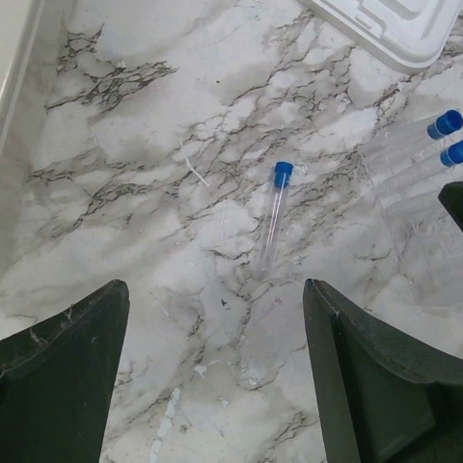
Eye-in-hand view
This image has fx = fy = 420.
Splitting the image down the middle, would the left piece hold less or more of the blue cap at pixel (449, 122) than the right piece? Less.
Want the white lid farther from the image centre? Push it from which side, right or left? Left.
